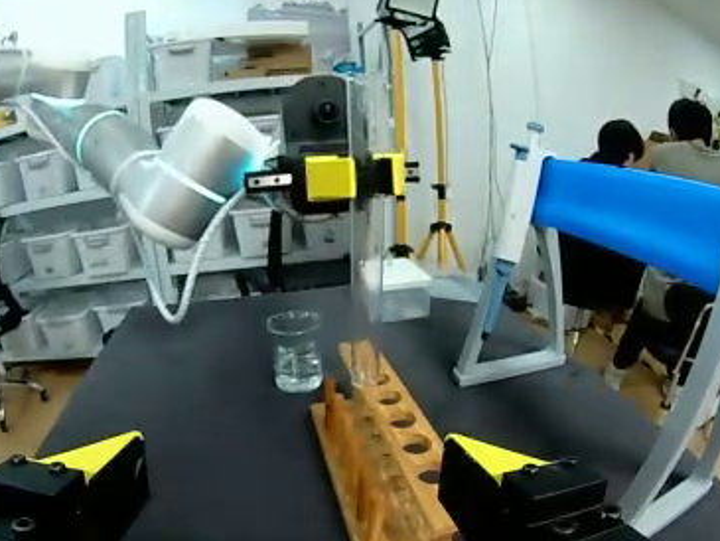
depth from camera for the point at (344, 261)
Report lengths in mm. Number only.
1911
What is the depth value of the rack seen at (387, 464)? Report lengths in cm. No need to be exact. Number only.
27
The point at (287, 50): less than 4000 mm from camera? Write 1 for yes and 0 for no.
1
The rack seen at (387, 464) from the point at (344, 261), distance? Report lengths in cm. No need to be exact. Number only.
166
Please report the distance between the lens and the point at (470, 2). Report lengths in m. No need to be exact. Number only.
2.28
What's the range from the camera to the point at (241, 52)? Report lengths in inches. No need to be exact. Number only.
77
